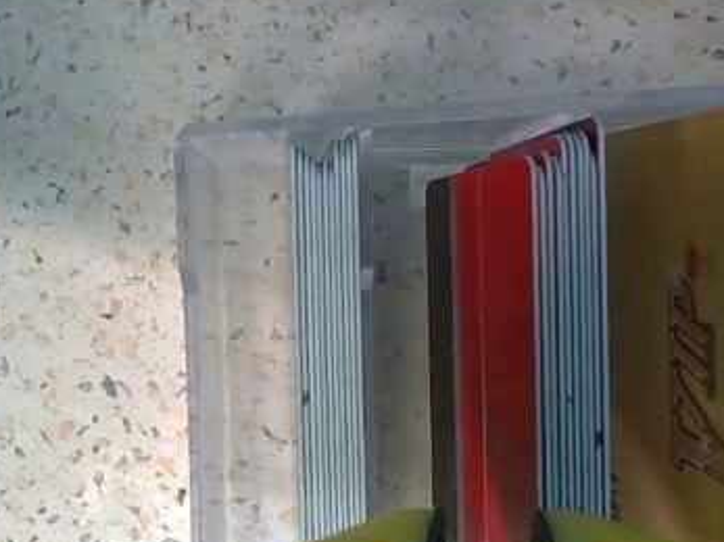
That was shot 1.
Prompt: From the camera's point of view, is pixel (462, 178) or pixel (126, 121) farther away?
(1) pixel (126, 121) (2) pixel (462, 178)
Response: (1)

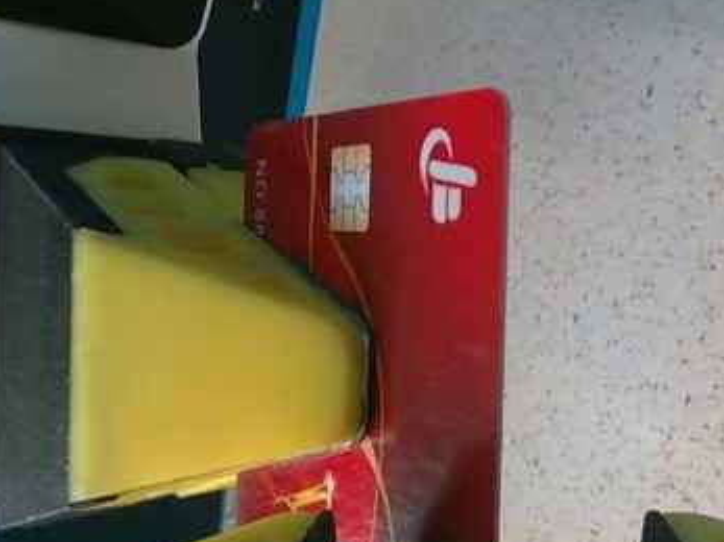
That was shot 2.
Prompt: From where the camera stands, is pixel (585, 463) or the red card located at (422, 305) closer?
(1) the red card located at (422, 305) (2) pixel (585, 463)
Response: (1)

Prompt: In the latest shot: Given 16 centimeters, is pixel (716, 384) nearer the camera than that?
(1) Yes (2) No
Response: (2)

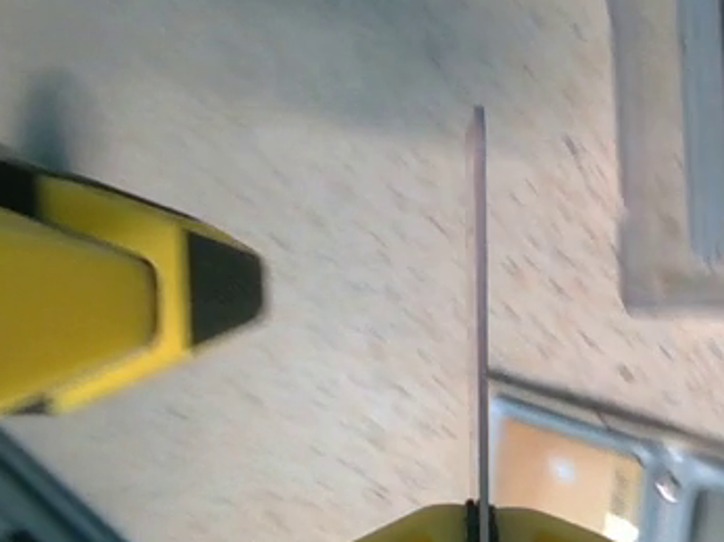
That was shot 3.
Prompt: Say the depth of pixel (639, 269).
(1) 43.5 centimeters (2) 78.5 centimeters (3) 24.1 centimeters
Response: (3)

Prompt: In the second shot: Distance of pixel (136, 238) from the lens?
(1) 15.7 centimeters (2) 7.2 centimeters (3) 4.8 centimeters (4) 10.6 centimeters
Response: (4)

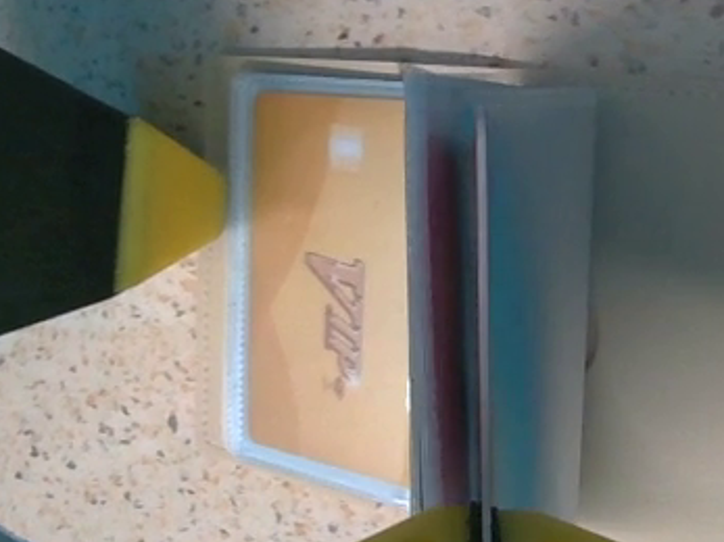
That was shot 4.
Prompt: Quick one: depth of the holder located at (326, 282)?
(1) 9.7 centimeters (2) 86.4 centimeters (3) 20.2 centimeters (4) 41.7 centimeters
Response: (3)

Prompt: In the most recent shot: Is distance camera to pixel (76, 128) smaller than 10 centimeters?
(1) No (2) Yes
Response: (1)

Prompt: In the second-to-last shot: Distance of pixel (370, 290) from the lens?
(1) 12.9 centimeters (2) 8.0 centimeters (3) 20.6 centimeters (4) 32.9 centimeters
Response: (4)

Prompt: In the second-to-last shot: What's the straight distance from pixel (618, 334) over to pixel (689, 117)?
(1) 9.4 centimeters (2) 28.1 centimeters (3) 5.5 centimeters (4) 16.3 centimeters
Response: (1)

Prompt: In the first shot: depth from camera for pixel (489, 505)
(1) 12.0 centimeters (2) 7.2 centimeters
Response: (1)

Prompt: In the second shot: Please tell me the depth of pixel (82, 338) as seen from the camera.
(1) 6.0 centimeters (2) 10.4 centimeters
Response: (2)

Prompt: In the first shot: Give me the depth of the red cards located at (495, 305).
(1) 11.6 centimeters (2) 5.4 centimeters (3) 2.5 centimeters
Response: (1)

